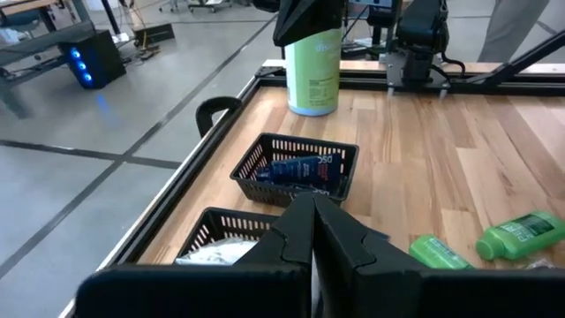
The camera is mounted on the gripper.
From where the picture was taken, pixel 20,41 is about 298 cm away.
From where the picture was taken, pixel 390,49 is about 77 cm away.
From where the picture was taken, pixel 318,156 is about 41 cm away.
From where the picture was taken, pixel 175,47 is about 408 cm away.
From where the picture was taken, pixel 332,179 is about 42 cm away.
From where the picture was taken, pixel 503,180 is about 41 cm away.
